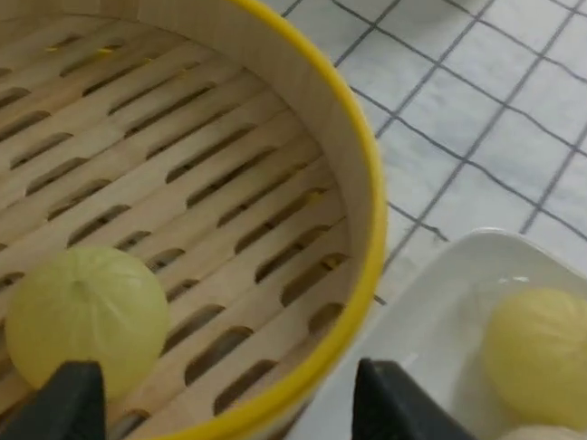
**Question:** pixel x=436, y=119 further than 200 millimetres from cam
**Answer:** yes

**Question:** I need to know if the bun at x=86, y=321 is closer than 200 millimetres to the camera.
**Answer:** no

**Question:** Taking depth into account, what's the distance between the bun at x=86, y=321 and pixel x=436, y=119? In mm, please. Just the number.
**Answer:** 235

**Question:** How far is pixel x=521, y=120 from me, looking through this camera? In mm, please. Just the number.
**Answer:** 440

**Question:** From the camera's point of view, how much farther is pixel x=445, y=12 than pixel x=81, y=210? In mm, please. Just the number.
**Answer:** 166

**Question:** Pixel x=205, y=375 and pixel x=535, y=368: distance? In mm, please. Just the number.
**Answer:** 123

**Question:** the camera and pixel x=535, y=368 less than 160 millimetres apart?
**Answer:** no

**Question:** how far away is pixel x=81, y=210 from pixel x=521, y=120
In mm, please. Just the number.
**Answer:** 241

